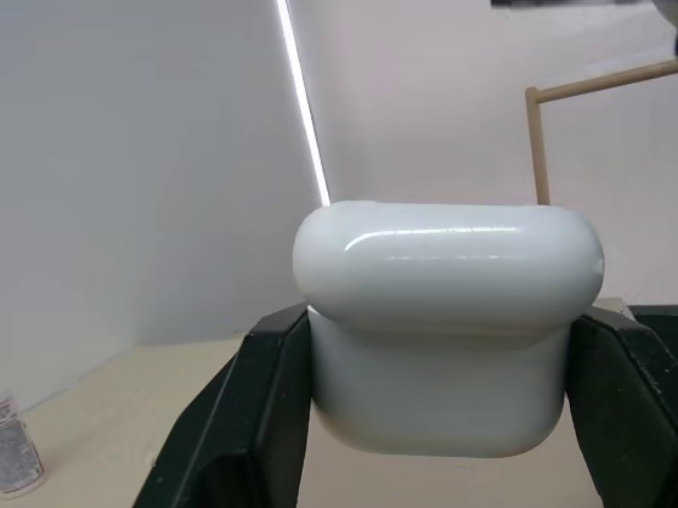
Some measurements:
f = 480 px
Planning a pinch grasp on the white case near [448, 326]: how wide is it? 4.6 cm.
What distance separates the white case near [448, 326] from the camera? 7.8 cm.
